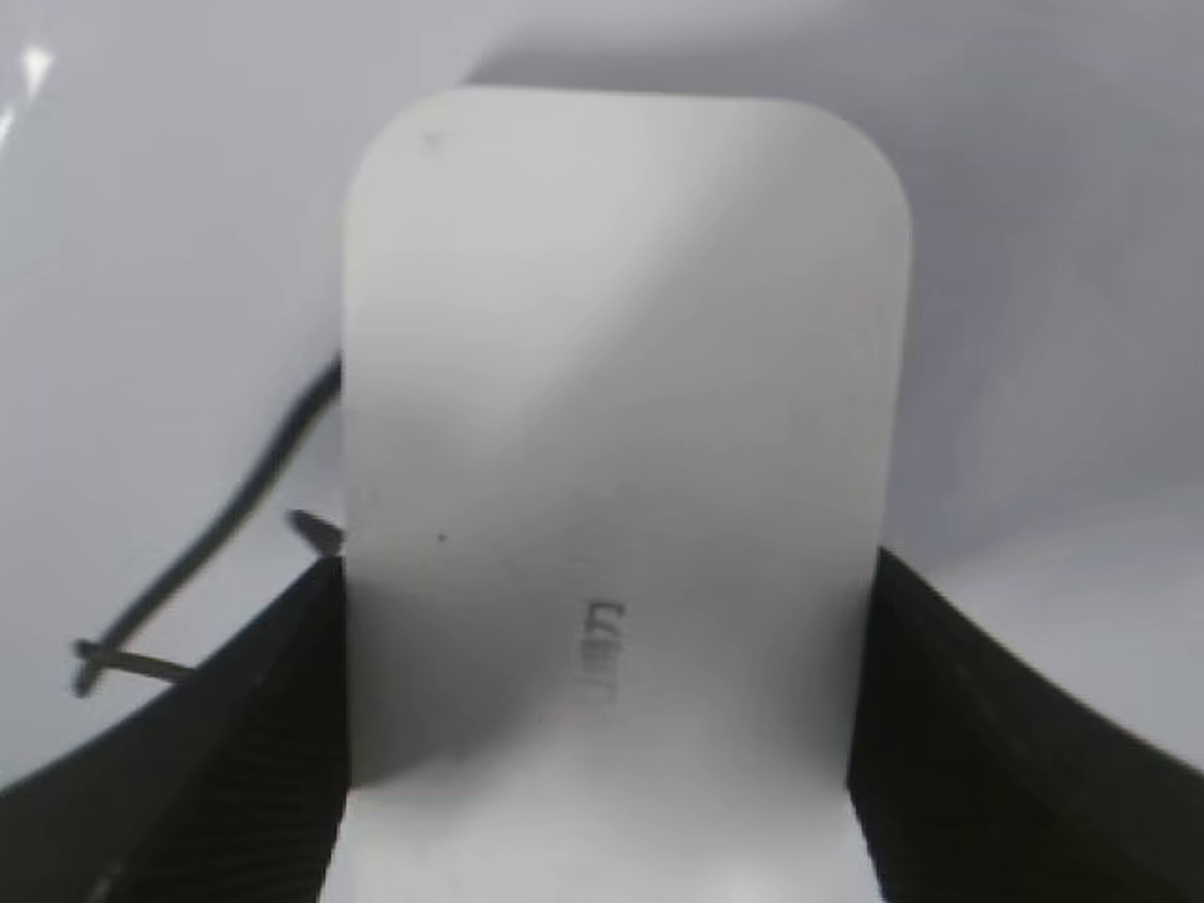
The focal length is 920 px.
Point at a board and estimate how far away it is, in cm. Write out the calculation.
Location: (629, 301)
Edges: (348, 494), (882, 502)
Apparent span = sqrt((882 - 348)^2 + (502 - 494)^2) = 534 px
Actual span ≈ 5.9 cm
Depth = focal length * actual span / apparent span = 920 * 5.9 / 534 = 10.2 cm
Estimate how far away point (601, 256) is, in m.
0.098
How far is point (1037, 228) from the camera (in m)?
0.128
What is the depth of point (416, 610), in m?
0.104
